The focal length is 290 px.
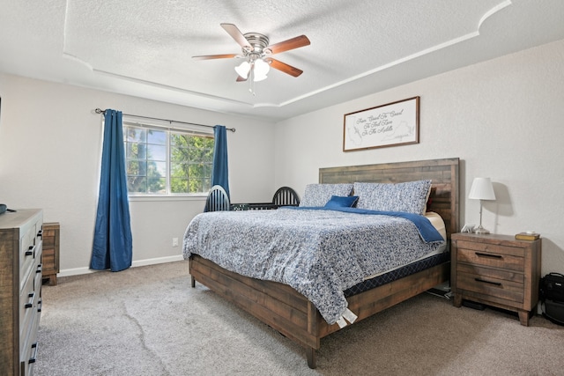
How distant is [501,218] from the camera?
2787 mm

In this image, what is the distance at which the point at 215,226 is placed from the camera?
272 cm

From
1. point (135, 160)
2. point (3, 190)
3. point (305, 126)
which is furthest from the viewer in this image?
point (305, 126)

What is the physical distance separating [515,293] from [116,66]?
4.34 metres

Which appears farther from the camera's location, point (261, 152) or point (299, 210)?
point (261, 152)

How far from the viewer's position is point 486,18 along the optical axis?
2209 mm

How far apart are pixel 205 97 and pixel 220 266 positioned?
257 centimetres

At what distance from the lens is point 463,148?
10.1 feet

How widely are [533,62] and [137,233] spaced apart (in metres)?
4.90

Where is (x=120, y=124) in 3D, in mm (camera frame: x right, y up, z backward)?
(-2154, 845, -3861)

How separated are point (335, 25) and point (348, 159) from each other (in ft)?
7.14

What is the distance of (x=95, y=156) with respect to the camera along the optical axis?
380 centimetres

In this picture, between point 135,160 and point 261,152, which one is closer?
point 135,160

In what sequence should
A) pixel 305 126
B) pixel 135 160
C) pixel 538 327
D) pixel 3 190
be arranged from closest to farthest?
pixel 538 327, pixel 3 190, pixel 135 160, pixel 305 126

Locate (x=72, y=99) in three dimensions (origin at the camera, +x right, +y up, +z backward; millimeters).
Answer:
(-2635, 1121, -3650)

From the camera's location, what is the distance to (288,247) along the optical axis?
192cm

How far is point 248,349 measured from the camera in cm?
195

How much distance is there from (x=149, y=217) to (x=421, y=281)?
11.8ft

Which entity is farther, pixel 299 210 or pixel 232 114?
pixel 232 114

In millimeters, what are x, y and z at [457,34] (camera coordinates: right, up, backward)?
(1499, 1308, -2473)

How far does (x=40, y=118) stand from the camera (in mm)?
3463

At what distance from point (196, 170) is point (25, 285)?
139 inches

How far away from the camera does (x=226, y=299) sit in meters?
2.61
